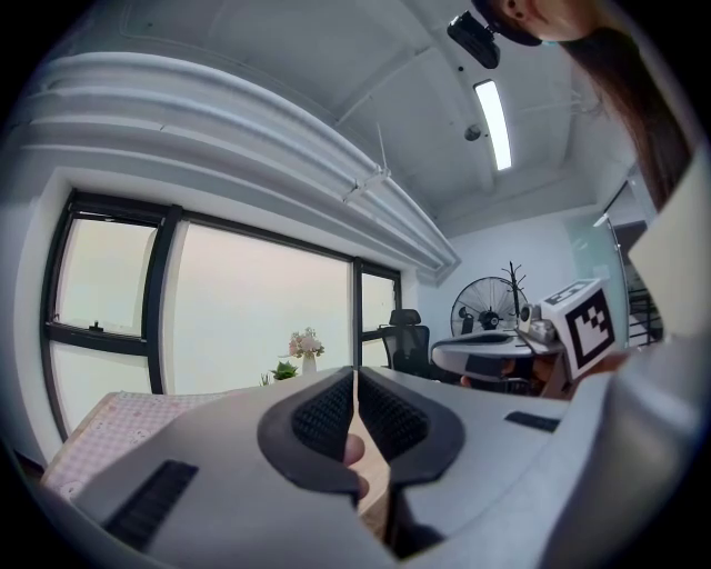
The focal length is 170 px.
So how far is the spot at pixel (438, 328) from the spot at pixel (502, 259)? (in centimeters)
It's about 163.9 centimeters.
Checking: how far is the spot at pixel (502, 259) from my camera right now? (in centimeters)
Somewhere near 224.3 centimeters.
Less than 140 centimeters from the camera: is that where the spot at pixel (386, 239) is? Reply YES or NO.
NO
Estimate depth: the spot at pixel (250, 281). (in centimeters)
The depth is 115.8 centimeters.
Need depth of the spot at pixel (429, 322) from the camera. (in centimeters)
Looks like 265.9 centimeters.
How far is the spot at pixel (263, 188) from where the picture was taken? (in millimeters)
I'd estimate 955 millimeters.
